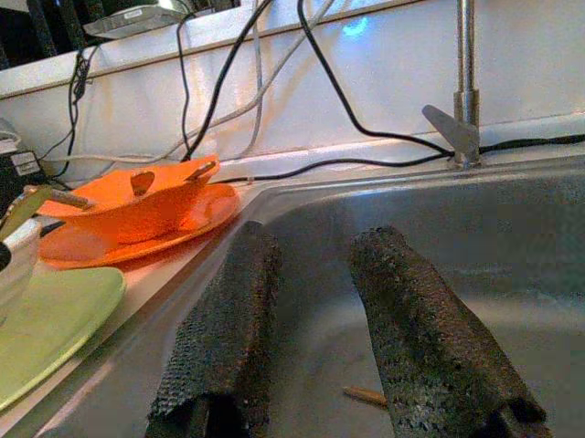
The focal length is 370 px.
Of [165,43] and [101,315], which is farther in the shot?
[165,43]

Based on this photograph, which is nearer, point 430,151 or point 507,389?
point 507,389

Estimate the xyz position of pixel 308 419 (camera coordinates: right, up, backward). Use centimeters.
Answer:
(1.8, -19.9, -35.3)

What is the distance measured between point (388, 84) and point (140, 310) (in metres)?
0.397

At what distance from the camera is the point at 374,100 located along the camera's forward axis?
1.593 feet

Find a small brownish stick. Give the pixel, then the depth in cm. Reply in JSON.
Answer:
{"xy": [367, 395], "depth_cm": 36.3}

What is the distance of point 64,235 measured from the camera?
42.3cm

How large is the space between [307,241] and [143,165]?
1.054ft

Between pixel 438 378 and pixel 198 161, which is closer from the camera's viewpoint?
pixel 438 378

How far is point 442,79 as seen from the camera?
457 millimetres

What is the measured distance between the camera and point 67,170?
2.102 ft

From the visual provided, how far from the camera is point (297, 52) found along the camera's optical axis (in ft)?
1.575

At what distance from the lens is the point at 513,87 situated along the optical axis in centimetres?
44.6

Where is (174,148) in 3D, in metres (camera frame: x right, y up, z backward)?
(-0.177, 0.100, -0.556)

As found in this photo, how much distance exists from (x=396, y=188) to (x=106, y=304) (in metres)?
0.319

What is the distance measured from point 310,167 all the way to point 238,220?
0.168m

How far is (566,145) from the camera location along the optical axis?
435mm

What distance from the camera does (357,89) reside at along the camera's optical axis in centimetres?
48.5
